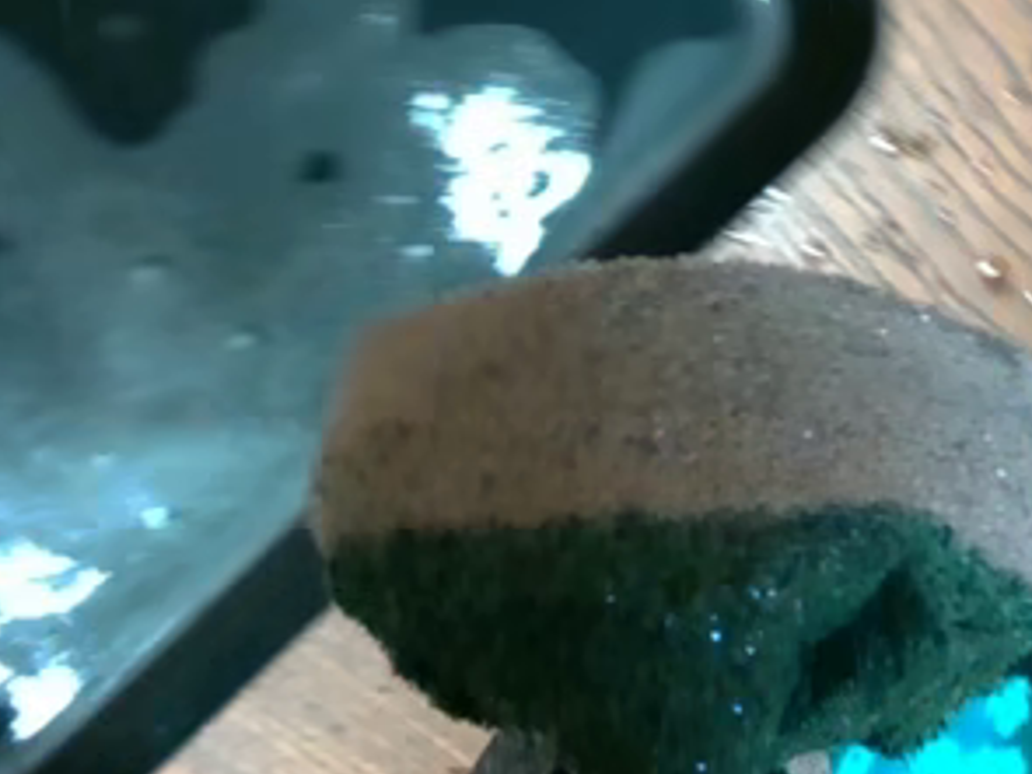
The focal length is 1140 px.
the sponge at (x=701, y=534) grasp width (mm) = 52
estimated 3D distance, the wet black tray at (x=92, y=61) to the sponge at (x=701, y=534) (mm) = 191
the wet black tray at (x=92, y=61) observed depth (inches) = 8.4
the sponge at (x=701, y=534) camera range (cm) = 7.5
